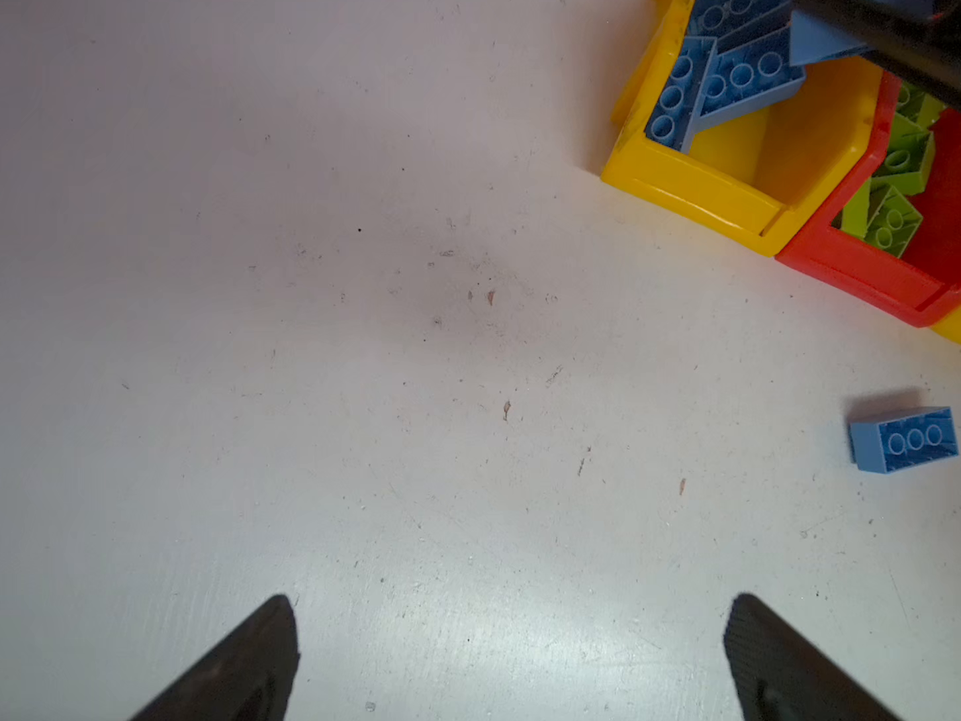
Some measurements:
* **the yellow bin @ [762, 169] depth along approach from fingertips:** 26 centimeters
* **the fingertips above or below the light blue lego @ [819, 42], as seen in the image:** below
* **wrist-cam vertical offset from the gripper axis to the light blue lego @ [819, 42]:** 12 centimeters up
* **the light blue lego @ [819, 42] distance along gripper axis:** 17 centimeters
